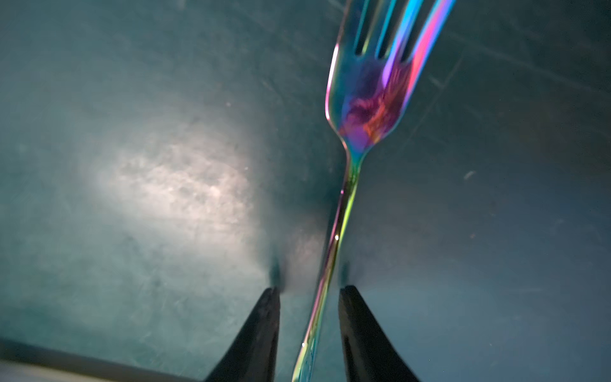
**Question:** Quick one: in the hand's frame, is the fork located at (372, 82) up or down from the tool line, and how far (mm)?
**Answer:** 85 millimetres up

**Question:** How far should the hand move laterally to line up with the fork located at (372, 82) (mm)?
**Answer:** 15 millimetres right

